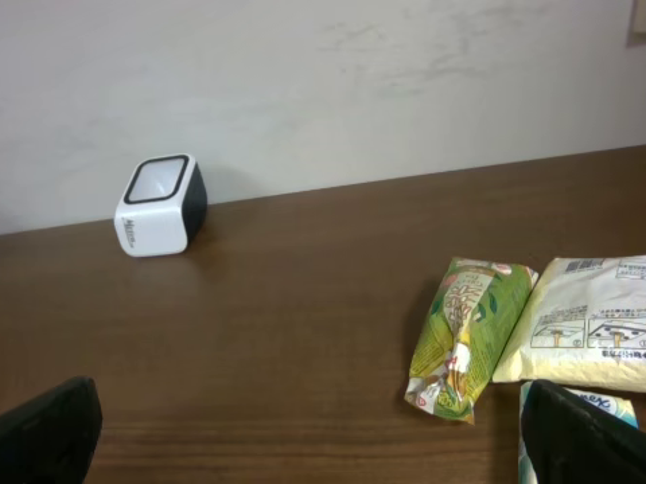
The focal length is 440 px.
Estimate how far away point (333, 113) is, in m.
0.58
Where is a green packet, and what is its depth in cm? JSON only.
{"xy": [485, 288], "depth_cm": 29.9}
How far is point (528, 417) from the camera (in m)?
0.09
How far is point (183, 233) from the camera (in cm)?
52.3
